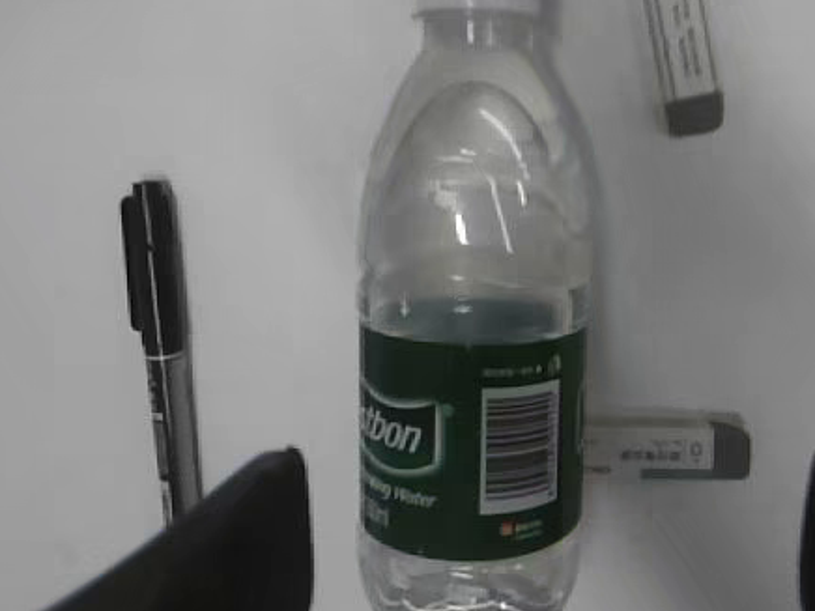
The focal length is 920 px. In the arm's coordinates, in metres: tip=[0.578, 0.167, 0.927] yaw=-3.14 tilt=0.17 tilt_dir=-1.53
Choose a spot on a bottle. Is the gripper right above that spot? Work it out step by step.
Bottle: at (477, 200)
Spot straight below the gripper: (549, 335)
Error right in the picture ≈ -0.017 m
Error up in the picture ≈ 0.032 m
Picture right, in the arm's axes = (cos(yaw), sin(yaw)) = (cos(-3.14), sin(-3.14)) = (-1.000, -0.002)
Picture up, in the arm's axes = (-sin(yaw), cos(yaw)) = (0.002, -1.000)
Move = error right × picture right + error up × picture up = -0.017 × (-1.000, -0.002) + 0.032 × (0.002, -1.000) = (0.017, -0.032) m
Target = tip + move = (0.578, 0.167) + (0.017, -0.032) = (0.595, 0.135) m
Distance to move = √(0.017² + (-0.032)²) = 0.036 m
Lined up (within 0.02 m)? 0.036 ≥ 0.02, so no
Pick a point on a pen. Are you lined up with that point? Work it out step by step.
Pen: at (148, 210)
Spot straight below the gripper: (549, 335)
Error right in the picture ≈ -0.110 m
Error up in the picture ≈ 0.024 m
Picture right, in the arm's axes = (cos(yaw), sin(yaw)) = (cos(-3.14), sin(-3.14)) = (-1.000, -0.002)
Picture up, in the arm's axes = (-sin(yaw), cos(yaw)) = (0.002, -1.000)
Move = error right × picture right + error up × picture up = -0.110 × (-1.000, -0.002) + 0.024 × (0.002, -1.000) = (0.110, -0.024) m
Target = tip + move = (0.578, 0.167) + (0.110, -0.024) = (0.688, 0.143) m
Distance to move = √(0.110² + (-0.024)²) = 0.113 m
Lined up (within 0.02 m)? 0.113 ≥ 0.02, so no
